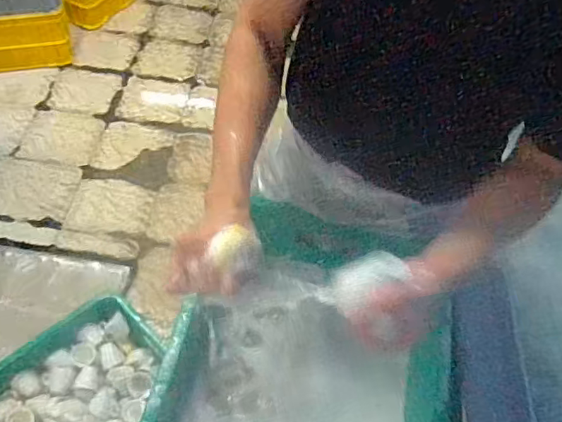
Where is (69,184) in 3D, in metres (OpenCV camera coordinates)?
(-0.839, -0.100, 2.037)

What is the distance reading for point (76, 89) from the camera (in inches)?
94.81

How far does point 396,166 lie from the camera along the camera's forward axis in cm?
77.8

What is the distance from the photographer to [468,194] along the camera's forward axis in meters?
0.77

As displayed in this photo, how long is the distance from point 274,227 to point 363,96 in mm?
260

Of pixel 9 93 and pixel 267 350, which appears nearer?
pixel 267 350

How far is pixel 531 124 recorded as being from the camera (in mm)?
715

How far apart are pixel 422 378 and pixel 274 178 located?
38.1 cm

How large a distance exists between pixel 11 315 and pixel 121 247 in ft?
1.40

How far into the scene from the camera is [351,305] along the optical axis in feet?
1.68

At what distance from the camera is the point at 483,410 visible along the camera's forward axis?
71.0 centimetres

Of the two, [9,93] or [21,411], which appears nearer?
[21,411]

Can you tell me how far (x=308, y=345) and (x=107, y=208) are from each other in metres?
1.34

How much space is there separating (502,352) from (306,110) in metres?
0.44

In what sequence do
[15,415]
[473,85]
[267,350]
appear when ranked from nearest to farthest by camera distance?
1. [473,85]
2. [267,350]
3. [15,415]

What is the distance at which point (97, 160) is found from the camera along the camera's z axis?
7.067ft

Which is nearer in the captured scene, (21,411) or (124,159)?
(21,411)

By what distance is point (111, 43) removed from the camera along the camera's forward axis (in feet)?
8.83

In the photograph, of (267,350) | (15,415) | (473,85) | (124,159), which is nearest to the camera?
(473,85)

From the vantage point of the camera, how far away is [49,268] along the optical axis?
1770mm

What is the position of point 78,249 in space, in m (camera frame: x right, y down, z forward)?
(-0.734, 0.140, 1.841)

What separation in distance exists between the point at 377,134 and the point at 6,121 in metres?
1.96

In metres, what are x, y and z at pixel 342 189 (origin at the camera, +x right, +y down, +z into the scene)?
(0.088, -0.028, 0.793)
